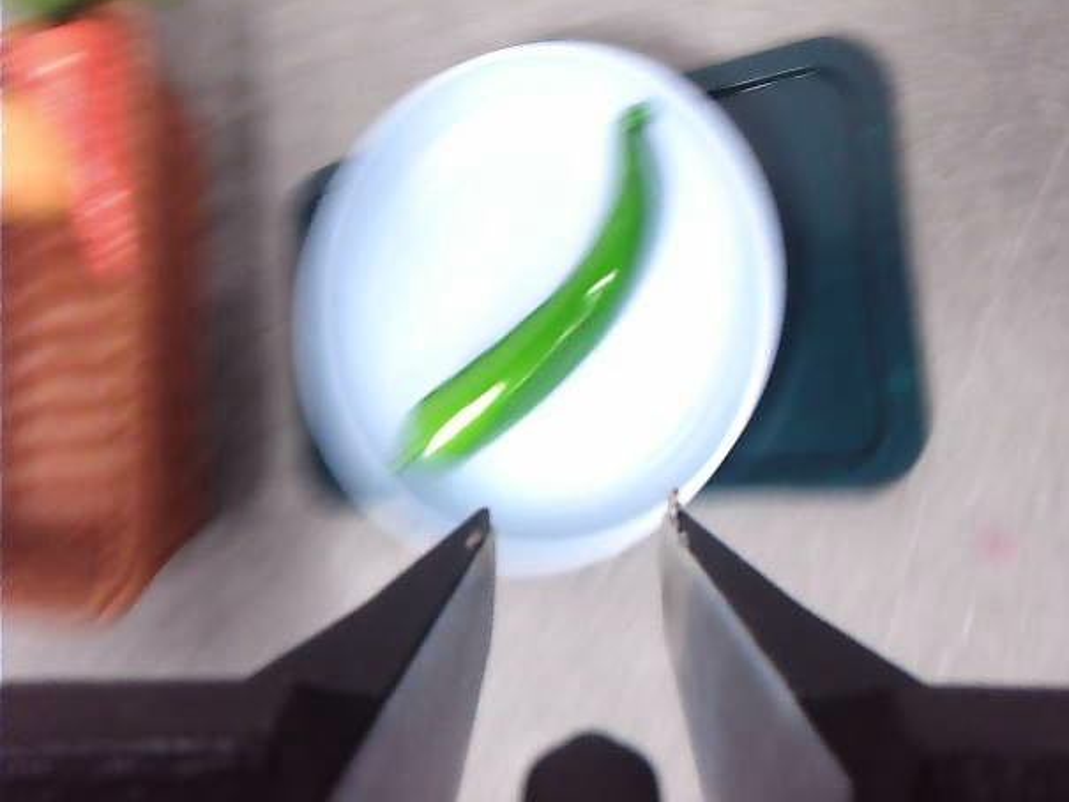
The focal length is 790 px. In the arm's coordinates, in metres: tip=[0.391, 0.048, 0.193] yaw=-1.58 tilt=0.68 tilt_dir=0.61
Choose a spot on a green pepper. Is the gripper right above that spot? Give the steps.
Green pepper: at (520, 370)
Spot straight below the gripper: (794, 537)
Error right in the picture: about -0.091 m
Error up in the picture: about 0.060 m
Picture right, in the arm's axes = (cos(yaw), sin(yaw)) = (cos(-1.58), sin(-1.58)) = (-0.009, -1.000)
Picture up, in the arm's axes = (-sin(yaw), cos(yaw)) = (1.000, -0.009)
Move = error right * picture right + error up * picture up = -0.091 * (-0.009, -1.000) + 0.060 * (1.000, -0.009) = (0.061, 0.090) m
Goal = tip + move = (0.391, 0.048) + (0.061, 0.090) = (0.452, 0.138) m
Distance to move = sqrt(0.061^2 + 0.090^2) = 0.109 m
Lined up (within 0.02 m)? 0.109 >= 0.02, so no
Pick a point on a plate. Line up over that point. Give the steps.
Plate: at (469, 200)
Spot straight below the gripper: (794, 537)
Error right in the picture: about -0.125 m
Error up in the picture: about 0.139 m
Picture right, in the arm's axes = (cos(yaw), sin(yaw)) = (cos(-1.58), sin(-1.58)) = (-0.009, -1.000)
Picture up, in the arm's axes = (-sin(yaw), cos(yaw)) = (1.000, -0.009)
Move = error right * picture right + error up * picture up = -0.125 * (-0.009, -1.000) + 0.139 * (1.000, -0.009) = (0.140, 0.124) m
Goal = tip + move = (0.391, 0.048) + (0.140, 0.124) = (0.531, 0.172) m
Distance to move = sqrt(0.140^2 + 0.124^2) = 0.187 m
Lined up before the move (within 0.02 m)? 0.187 >= 0.02, so no
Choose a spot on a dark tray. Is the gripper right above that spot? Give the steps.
Dark tray: at (838, 421)
Spot straight below the gripper: (794, 537)
Error right in the picture: about 0.018 m
Error up in the picture: about 0.040 m
Picture right, in the arm's axes = (cos(yaw), sin(yaw)) = (cos(-1.58), sin(-1.58)) = (-0.009, -1.000)
Picture up, in the arm's axes = (-sin(yaw), cos(yaw)) = (1.000, -0.009)
Move = error right * picture right + error up * picture up = 0.018 * (-0.009, -1.000) + 0.040 * (1.000, -0.009) = (0.040, -0.018) m
Goal = tip + move = (0.391, 0.048) + (0.040, -0.018) = (0.431, 0.030) m
Distance to move = sqrt(0.040^2 + (-0.018)^2) = 0.044 m
Lined up (within 0.02 m)? 0.044 >= 0.02, so no
